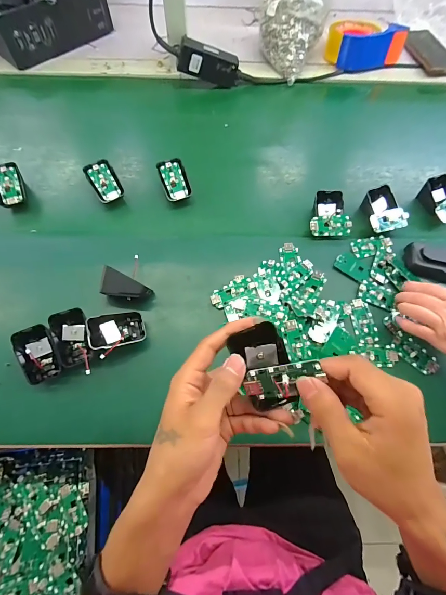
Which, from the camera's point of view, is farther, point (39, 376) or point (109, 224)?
point (109, 224)

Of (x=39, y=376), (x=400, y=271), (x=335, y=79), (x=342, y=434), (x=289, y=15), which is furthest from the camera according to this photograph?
(x=335, y=79)

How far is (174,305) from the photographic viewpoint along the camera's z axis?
455 mm

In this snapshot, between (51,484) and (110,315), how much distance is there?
270mm

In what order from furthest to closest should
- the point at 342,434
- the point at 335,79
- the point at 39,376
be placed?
the point at 335,79 > the point at 39,376 > the point at 342,434

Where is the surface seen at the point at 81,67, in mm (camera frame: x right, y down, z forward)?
(-300, -486, 671)

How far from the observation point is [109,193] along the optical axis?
506 millimetres

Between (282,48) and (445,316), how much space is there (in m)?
0.606

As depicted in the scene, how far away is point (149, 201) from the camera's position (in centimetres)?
56.4

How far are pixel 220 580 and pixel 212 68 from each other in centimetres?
84.1

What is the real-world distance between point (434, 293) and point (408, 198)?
0.225 metres

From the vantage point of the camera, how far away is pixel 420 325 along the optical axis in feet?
1.310

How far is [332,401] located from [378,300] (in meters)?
0.281

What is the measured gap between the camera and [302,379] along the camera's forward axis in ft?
0.786

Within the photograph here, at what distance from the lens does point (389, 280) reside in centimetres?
47.1

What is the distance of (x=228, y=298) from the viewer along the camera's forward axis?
450 millimetres

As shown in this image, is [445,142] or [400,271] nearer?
[400,271]

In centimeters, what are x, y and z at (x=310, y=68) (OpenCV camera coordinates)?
(18.8, -49.3, 68.4)

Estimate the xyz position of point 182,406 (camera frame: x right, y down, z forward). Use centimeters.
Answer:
(-3.2, 8.7, 25.1)

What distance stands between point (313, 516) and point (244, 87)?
0.868m

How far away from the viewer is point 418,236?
51.1 cm

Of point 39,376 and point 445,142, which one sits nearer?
point 39,376

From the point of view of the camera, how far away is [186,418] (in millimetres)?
243
